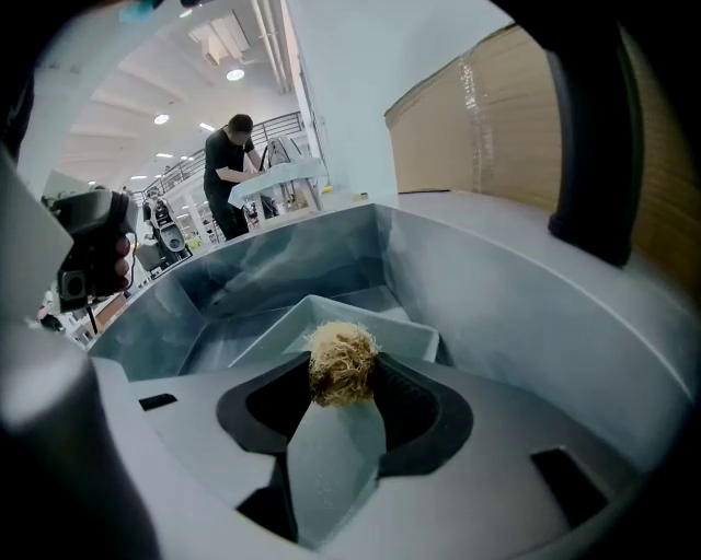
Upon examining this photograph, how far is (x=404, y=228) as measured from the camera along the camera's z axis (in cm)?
14.4

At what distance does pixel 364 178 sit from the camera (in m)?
0.702

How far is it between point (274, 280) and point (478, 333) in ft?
0.800

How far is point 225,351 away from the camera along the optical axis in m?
0.191

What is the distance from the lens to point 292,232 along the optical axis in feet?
0.680

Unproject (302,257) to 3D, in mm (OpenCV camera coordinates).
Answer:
(-64, -22, 225)

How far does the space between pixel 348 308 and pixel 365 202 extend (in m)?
0.142

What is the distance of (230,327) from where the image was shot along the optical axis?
0.232 meters

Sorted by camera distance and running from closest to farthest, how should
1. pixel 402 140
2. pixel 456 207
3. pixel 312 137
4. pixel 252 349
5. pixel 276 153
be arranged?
1. pixel 456 207
2. pixel 252 349
3. pixel 402 140
4. pixel 276 153
5. pixel 312 137

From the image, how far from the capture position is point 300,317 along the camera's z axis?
0.201 metres

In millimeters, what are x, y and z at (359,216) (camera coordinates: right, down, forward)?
(15, -77, 212)

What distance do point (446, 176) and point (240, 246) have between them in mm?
333

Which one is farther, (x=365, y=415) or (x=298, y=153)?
(x=298, y=153)

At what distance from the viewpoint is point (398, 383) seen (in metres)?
0.069

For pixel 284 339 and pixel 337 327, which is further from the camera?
pixel 284 339

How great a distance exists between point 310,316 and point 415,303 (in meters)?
0.132

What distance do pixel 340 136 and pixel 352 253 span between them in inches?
43.25

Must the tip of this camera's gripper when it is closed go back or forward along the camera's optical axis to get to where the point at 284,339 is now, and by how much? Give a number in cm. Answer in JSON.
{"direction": "forward", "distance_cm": 7.4}

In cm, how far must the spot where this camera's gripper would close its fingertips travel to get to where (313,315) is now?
11.3

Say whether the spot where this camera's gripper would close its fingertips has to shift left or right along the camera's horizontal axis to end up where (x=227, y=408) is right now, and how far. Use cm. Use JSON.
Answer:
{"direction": "left", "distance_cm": 3.2}

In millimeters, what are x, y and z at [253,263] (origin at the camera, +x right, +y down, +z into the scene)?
(-135, -15, 216)

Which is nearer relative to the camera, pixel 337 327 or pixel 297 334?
pixel 337 327

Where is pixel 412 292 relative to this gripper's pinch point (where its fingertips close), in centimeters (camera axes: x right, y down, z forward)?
(7.6, -3.2, 6.3)

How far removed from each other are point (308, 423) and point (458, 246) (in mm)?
180

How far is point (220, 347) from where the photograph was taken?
19.8 centimetres

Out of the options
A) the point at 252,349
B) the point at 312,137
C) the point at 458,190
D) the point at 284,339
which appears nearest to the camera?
the point at 252,349

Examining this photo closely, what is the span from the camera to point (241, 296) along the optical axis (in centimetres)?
23.7
